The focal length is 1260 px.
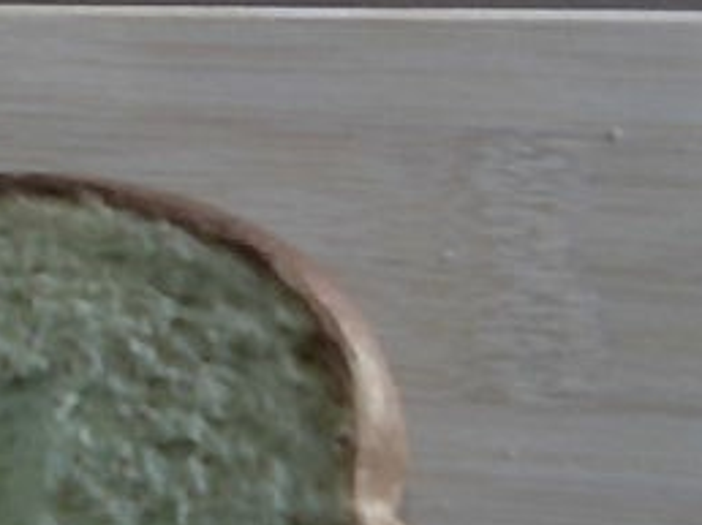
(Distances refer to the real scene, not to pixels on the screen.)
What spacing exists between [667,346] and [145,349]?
71mm

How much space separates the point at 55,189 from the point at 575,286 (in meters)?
0.072

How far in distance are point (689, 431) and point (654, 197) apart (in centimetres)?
3.2

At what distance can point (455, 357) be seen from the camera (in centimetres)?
17.8

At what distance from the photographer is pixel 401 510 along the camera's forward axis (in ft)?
0.585

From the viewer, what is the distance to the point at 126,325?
0.514ft

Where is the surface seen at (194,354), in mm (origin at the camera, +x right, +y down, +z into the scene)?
(-19, 11, 156)

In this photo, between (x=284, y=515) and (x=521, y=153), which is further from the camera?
(x=521, y=153)

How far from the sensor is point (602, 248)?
17.7 centimetres

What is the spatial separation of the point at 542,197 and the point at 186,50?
55 mm

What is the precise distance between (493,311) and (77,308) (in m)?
0.058

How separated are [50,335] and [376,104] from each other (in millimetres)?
57

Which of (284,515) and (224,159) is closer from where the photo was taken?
(284,515)

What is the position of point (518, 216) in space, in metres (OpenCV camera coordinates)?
(0.023, -0.007, 0.178)

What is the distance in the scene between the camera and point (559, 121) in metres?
0.178

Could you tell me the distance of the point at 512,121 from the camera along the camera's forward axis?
0.584 ft

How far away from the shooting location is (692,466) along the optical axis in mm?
177

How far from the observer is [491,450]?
7.02 inches

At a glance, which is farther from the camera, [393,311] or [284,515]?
[393,311]

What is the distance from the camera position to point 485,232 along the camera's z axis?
17.8cm

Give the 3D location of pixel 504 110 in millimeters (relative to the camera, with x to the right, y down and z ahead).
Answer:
(22, -21, 178)
